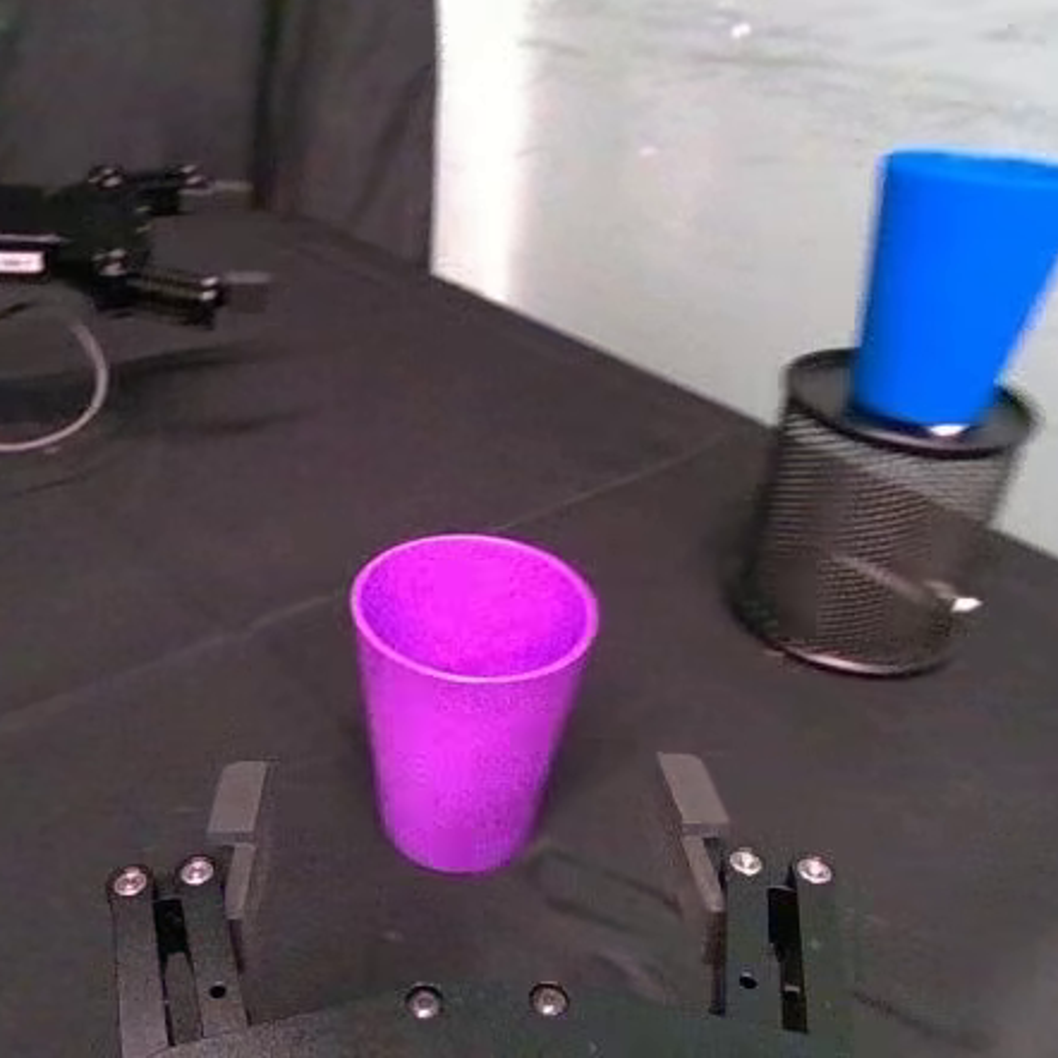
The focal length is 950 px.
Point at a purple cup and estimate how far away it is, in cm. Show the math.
Location: (477, 628)
Edges: (464, 538), (509, 858)
Size in pixels = sqrt((509 - 464)^2 + (858 - 538)^2) = 323 px
Actual size ≈ 9.4 cm
Distance from the camera = focal length * actual size / size in pixels = 950 * 9.4 / 323 = 27.6 cm
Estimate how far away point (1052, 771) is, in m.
0.314
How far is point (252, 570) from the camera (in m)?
0.400
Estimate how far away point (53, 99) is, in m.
0.817
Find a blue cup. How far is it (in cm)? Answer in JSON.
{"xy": [973, 230], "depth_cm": 28.5}
